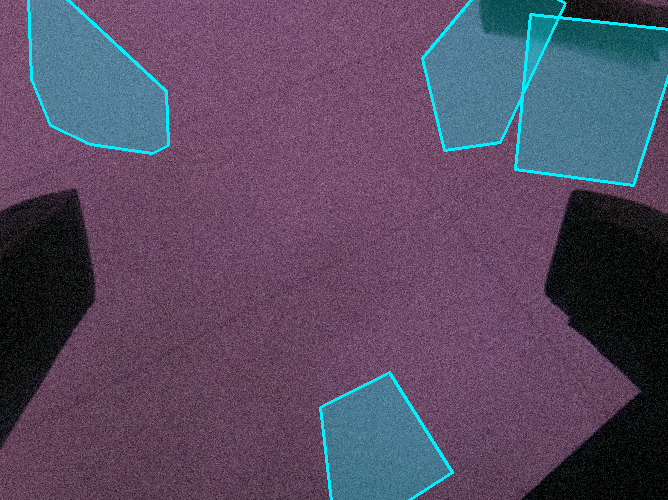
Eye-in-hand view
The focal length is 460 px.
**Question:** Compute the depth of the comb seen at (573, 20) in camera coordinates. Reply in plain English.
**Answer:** From the viewpoint of this photo, the comb seen at (573, 20) is 11.7 inches away.

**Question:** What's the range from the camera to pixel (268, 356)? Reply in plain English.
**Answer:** The image puts pixel (268, 356) at a depth of 6.7 inches.

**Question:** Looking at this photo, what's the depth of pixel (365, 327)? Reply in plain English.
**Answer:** Measured from the camera, pixel (365, 327) is 7.2 inches away.

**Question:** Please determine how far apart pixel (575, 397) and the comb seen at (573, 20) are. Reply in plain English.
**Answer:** The direct distance between pixel (575, 397) and the comb seen at (573, 20) works out to 9.1 inches.

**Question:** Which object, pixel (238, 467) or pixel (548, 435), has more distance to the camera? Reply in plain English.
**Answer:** Of pixel (238, 467) and pixel (548, 435), the one sitting further away is pixel (548, 435).

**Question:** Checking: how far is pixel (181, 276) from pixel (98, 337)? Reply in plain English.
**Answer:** The 3D distance between pixel (181, 276) and pixel (98, 337) comes to 1.5 inches.

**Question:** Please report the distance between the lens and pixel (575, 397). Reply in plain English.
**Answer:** In this image, the depth of pixel (575, 397) is roughly 7.5 inches.

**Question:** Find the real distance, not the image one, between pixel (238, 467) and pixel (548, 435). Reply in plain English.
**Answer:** A string stretched from pixel (238, 467) to pixel (548, 435) would measure 4.6 inches.

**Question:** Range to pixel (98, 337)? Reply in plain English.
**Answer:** The z-distance from the camera to pixel (98, 337) is 6.2 inches.

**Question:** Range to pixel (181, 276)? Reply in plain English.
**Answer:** The camera depth at pixel (181, 276) is 6.9 inches.

